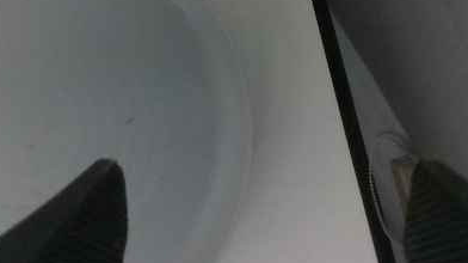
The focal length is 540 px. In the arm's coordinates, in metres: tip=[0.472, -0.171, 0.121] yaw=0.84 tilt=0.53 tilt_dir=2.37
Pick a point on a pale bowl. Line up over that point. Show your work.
Pale bowl: pixel (14, 78)
Going straight down, the gripper lands at: (247, 178)
Offset right in the picture ≈ -0.098 m
Offset up in the picture ≈ 0.041 m
Picture right, in the arm's axes = (cos(yaw), sin(yaw)) = (cos(0.84), sin(0.84)) = (0.667, 0.745)
Picture up, in the arm's axes = (-sin(yaw), cos(yaw)) = (-0.745, 0.667)
Move = offset right × picture right + offset up × picture up = -0.098 × (0.667, 0.745) + 0.041 × (-0.745, 0.667) = (-0.096, -0.046) m
Target = tip + move = (0.472, -0.171) + (-0.096, -0.046) = (0.376, -0.217) m
Length of the move = √((-0.096)² + (-0.046)²) = 0.106 m
Lined up before moving (within 0.02 m)? 0.106 ≥ 0.02, so no
